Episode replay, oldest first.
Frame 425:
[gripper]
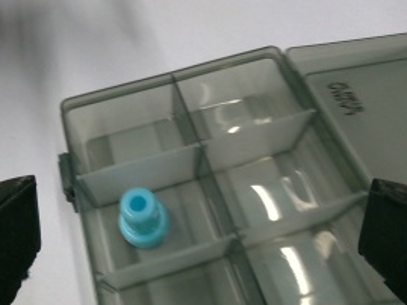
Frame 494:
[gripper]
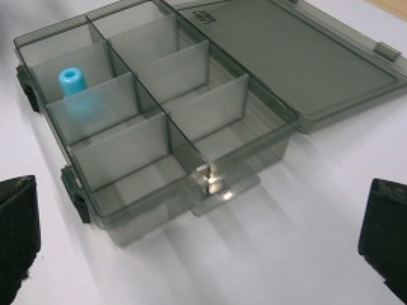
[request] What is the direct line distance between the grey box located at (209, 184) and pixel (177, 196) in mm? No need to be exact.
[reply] 18 mm
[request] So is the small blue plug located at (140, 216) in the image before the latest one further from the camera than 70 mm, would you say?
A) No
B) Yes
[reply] B
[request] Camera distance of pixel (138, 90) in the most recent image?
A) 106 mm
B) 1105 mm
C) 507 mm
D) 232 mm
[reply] D
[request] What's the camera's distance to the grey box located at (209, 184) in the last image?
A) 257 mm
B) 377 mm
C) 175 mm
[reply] C
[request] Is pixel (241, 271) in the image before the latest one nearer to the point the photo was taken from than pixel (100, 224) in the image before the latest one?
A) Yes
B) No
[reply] A
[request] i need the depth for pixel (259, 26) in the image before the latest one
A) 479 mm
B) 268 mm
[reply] B
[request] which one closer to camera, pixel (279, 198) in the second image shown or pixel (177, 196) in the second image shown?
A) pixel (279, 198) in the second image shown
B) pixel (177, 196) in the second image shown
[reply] B
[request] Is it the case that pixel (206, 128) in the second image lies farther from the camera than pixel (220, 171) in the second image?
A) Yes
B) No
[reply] A
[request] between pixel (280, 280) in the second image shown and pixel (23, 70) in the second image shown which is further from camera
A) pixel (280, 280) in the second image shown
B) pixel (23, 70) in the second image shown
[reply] B
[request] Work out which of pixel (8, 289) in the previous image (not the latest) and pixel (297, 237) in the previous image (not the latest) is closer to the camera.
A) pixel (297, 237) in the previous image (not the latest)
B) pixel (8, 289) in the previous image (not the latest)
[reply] B
